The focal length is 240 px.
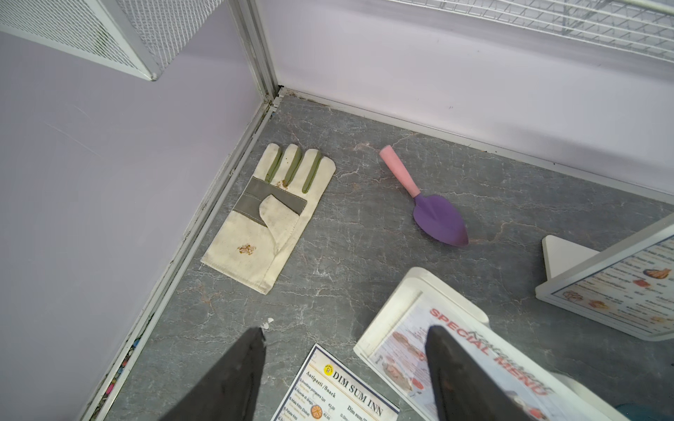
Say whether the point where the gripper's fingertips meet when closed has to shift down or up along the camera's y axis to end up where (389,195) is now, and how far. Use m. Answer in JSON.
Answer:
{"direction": "up", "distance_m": 0.070}

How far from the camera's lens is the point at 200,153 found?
43.8 cm

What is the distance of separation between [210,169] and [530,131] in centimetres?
63.0

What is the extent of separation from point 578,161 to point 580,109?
12.0cm

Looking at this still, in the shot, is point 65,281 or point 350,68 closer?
point 65,281

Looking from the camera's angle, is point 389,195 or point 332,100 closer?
point 389,195

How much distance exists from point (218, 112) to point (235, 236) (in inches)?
8.99

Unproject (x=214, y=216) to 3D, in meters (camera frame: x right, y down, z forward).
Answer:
(-0.228, 0.015, 0.430)

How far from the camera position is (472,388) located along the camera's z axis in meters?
0.064

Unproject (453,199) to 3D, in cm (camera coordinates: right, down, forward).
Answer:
(21.0, -1.3, 44.0)

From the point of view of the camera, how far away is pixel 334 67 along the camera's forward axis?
490mm

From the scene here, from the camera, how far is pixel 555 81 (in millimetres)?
377

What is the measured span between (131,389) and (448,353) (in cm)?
46.1

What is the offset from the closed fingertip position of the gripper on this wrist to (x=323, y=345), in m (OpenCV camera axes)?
(-0.025, 0.142, 0.257)

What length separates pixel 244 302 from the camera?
0.376 metres

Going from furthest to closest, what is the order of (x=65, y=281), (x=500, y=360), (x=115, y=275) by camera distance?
(x=115, y=275) > (x=65, y=281) > (x=500, y=360)

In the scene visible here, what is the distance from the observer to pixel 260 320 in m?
0.365

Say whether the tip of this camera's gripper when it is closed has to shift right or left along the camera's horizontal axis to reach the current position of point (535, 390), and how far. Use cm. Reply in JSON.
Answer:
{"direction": "right", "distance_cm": 13.4}

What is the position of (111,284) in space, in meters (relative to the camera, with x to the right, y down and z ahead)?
(-0.333, 0.105, 0.344)

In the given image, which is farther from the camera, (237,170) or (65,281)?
(237,170)

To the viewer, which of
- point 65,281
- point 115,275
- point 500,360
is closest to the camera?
point 500,360

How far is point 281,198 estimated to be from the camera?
43.4 cm

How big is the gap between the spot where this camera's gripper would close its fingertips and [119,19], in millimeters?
232

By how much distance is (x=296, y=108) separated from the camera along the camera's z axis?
522 millimetres

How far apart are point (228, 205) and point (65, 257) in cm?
20.6

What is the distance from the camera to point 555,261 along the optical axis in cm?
38.0

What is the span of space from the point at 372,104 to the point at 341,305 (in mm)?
399
